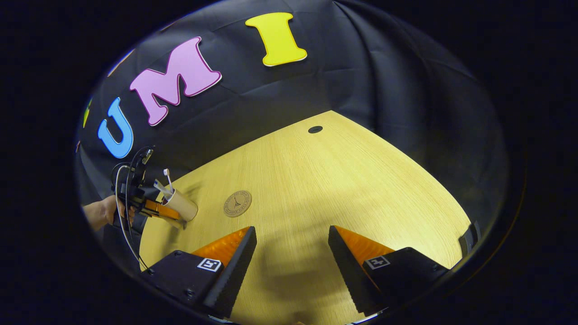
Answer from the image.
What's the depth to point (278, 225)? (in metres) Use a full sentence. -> Point (278, 225) sits 0.261 m from the camera.
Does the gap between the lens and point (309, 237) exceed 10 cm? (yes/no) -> Yes
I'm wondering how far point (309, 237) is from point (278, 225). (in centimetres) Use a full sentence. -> The segment joining point (278, 225) and point (309, 237) has a length of 7.0 cm.
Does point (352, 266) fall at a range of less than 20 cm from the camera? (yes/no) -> Yes
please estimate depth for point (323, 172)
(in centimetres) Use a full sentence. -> Looking through the camera, point (323, 172) is about 33.2 cm away.
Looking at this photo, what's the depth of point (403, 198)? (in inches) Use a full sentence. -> Along the camera's viewing axis, point (403, 198) is 7.8 in out.
